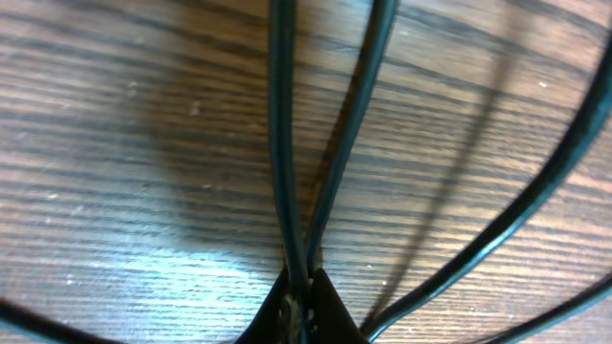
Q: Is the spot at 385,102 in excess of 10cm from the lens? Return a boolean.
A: False
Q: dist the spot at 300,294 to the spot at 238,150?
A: About 4.2cm.
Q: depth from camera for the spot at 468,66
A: About 7.3cm.
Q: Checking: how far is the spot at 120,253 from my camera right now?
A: About 8.3cm.
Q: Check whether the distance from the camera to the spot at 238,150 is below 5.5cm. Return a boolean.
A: False
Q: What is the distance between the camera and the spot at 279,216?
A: About 8.3cm.
